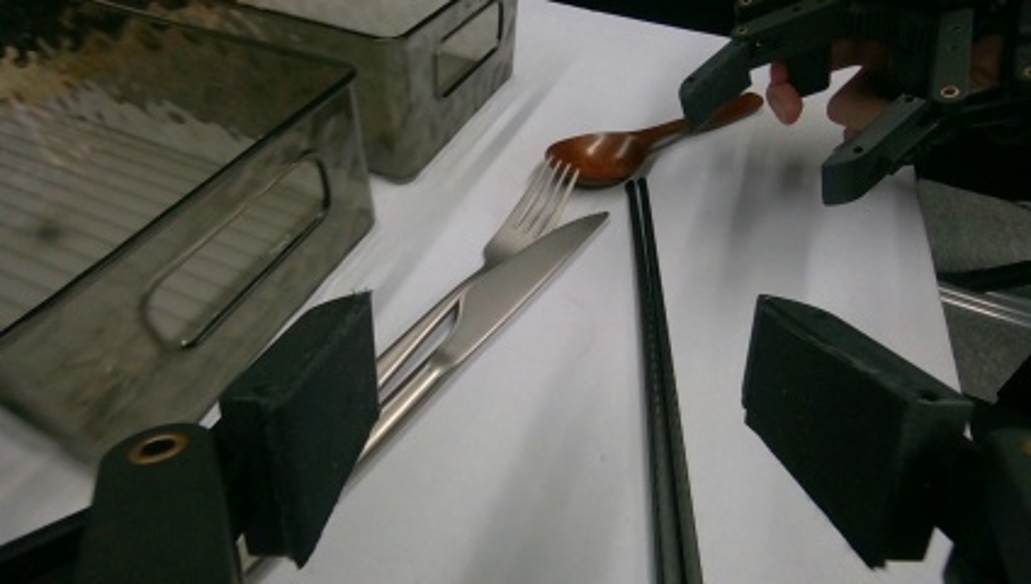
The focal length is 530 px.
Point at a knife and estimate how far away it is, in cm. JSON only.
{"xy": [502, 288], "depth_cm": 23.0}
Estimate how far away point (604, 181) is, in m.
0.279
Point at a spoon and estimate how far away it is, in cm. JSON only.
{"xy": [606, 154], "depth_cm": 28.5}
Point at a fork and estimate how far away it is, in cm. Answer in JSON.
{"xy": [536, 215], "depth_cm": 26.2}
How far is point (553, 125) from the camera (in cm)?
32.6
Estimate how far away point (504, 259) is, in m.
0.245
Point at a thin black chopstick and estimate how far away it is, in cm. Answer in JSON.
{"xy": [672, 512], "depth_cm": 17.4}
